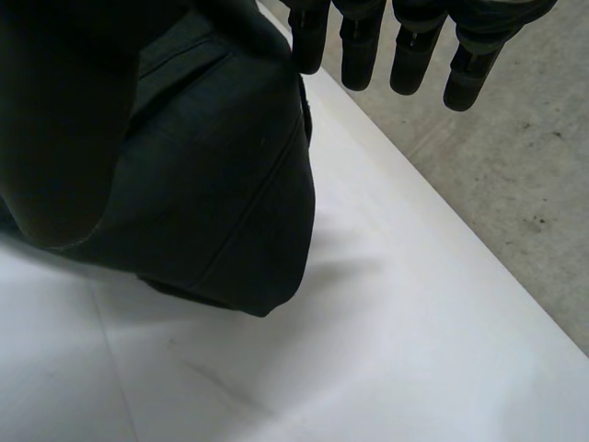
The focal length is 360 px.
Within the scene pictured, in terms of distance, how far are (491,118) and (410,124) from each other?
12.7 cm

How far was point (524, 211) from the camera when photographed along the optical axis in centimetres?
51.2

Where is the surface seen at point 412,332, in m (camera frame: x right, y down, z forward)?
(0.079, 0.075, 0.235)

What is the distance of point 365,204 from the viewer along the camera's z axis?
0.406 metres

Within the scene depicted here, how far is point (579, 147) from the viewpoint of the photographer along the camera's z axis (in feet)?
1.542

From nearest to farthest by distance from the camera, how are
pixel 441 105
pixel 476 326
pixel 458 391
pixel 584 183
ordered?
pixel 458 391
pixel 476 326
pixel 584 183
pixel 441 105

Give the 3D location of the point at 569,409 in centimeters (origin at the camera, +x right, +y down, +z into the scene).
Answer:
(23.8, 16.4, 30.8)

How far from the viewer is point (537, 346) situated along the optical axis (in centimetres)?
36.6

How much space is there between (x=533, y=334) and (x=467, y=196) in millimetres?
237

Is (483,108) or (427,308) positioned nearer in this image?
(427,308)

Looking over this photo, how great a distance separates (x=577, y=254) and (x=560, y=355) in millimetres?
151

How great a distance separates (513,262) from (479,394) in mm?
353

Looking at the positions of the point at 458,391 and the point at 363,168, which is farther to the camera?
the point at 363,168

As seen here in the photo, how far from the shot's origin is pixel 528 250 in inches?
19.98

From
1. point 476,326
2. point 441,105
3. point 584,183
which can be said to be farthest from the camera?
point 441,105

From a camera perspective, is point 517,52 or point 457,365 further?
point 517,52

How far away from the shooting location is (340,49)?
0.718 meters

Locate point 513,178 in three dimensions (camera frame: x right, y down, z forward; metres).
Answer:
(0.322, -0.058, 0.520)

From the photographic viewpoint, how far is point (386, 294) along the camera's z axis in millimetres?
249

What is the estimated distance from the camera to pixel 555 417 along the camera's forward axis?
0.280 meters

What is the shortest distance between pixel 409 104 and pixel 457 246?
0.279 m

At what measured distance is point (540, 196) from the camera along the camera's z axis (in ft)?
1.635

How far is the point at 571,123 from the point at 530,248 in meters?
0.173
